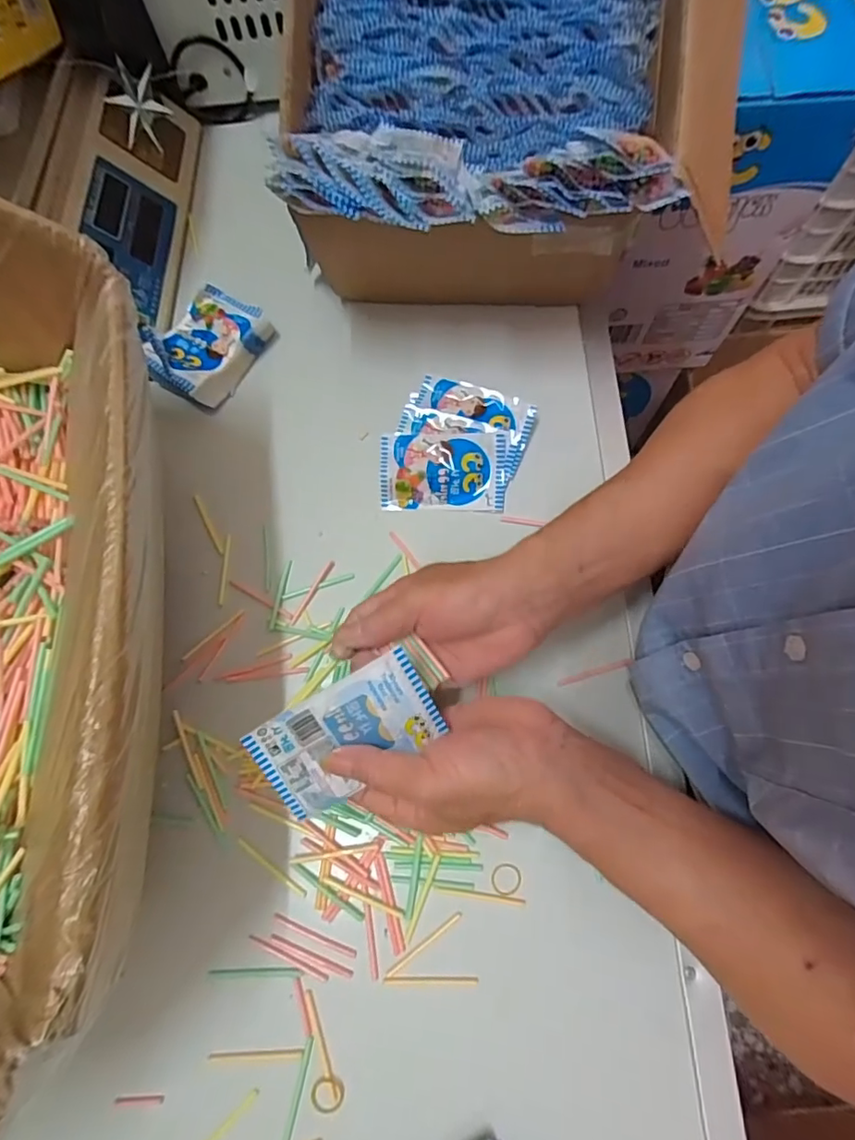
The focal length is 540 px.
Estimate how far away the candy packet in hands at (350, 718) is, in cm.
31.7
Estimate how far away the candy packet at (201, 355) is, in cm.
50.1
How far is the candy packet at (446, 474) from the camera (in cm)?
45.5
